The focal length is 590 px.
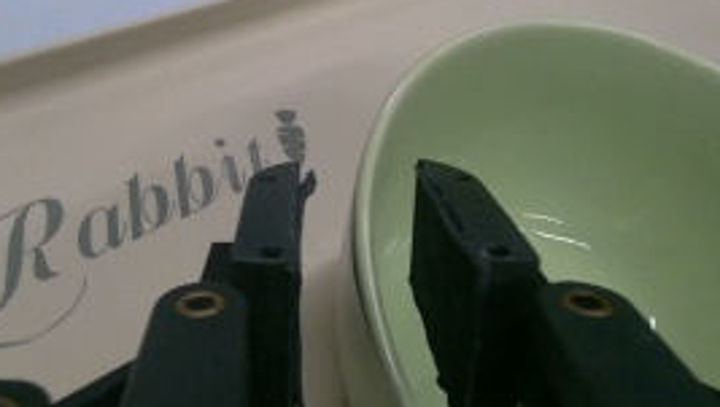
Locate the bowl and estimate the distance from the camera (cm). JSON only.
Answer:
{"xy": [675, 208], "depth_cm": 14.4}

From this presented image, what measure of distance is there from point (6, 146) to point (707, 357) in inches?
6.87

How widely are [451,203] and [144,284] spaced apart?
84 millimetres

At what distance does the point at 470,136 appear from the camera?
134 millimetres

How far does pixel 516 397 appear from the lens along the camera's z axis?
0.078 meters

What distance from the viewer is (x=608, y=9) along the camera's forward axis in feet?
0.861

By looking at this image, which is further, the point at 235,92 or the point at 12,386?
the point at 235,92

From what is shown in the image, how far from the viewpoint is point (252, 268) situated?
0.076 m

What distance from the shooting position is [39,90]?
0.148 m

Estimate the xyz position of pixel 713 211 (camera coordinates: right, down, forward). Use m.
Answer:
(0.077, 0.002, 0.136)

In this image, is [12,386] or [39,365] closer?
[12,386]

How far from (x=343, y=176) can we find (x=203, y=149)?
1.61 inches

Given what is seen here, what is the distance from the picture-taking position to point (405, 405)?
68 mm

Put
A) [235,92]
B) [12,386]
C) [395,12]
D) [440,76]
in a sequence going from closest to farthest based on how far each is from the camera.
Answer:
1. [12,386]
2. [440,76]
3. [235,92]
4. [395,12]

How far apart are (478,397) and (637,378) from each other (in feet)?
0.073

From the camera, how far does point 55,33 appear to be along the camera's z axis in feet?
0.539

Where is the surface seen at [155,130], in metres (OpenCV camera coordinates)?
(-0.057, -0.020, 0.157)

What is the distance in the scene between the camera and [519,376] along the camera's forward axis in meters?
0.076
